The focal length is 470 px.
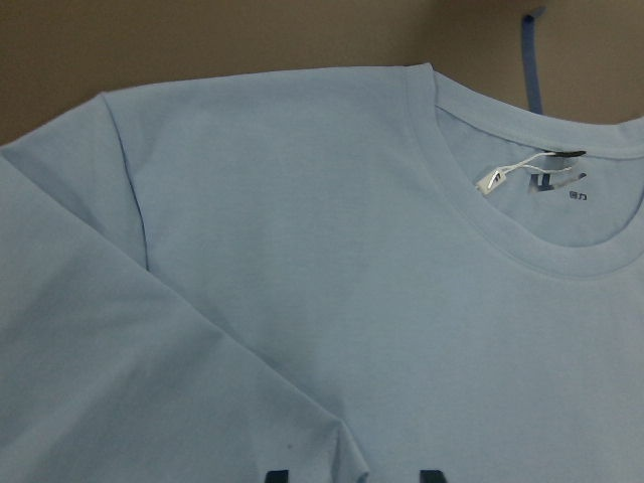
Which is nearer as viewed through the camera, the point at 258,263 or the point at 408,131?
the point at 258,263

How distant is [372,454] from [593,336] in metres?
0.135

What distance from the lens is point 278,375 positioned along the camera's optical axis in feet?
0.615

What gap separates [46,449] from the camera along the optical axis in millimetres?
157

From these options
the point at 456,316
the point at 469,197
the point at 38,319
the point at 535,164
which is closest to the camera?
the point at 38,319

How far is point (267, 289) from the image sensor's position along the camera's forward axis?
0.645ft

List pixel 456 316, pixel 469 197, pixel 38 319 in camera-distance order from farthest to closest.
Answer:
pixel 469 197
pixel 456 316
pixel 38 319

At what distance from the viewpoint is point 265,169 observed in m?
0.213

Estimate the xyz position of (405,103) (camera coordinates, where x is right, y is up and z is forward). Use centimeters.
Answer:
(4.4, 7.5, 24.8)

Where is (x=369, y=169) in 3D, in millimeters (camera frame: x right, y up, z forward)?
(23, 37, 229)

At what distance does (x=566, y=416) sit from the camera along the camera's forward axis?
222mm

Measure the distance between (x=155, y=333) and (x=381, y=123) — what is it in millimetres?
148

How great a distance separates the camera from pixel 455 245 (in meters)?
0.231

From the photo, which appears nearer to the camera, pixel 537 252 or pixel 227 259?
pixel 227 259

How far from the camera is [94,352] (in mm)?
170

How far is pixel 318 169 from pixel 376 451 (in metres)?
0.126

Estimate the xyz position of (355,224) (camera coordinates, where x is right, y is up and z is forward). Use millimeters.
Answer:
(15, 9, 218)

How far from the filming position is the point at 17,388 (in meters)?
0.160

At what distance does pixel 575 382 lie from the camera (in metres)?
0.229

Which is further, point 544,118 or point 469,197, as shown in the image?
point 544,118

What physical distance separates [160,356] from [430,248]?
130 mm

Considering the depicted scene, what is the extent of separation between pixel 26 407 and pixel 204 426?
60mm

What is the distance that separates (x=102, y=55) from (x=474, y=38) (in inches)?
8.09
